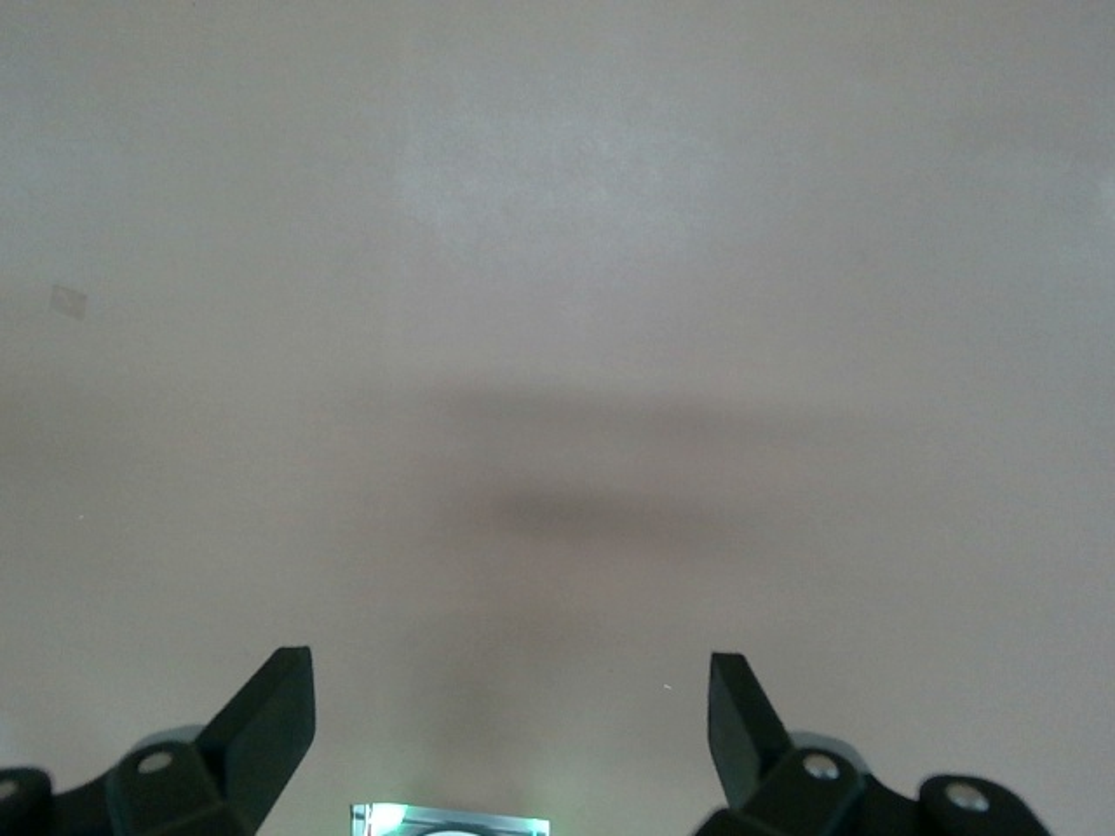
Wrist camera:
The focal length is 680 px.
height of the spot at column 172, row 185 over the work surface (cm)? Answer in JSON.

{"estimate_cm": 0.0}

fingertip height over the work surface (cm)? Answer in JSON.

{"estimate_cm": 41.2}

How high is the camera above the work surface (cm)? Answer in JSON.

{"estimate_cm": 55.9}

